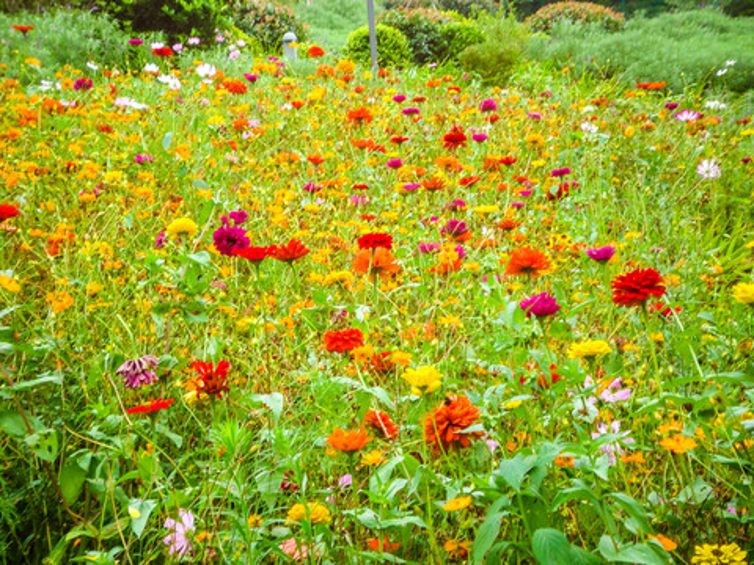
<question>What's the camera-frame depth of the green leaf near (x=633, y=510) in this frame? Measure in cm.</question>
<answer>98.9 centimeters</answer>
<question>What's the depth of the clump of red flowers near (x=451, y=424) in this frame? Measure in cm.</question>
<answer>115.2 centimeters</answer>
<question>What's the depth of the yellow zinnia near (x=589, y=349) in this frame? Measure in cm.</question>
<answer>118.8 centimeters</answer>
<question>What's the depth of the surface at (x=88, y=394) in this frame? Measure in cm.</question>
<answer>140.9 centimeters</answer>
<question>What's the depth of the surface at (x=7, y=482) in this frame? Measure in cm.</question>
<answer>126.4 centimeters</answer>
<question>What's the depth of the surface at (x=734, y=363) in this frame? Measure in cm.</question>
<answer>140.9 centimeters</answer>
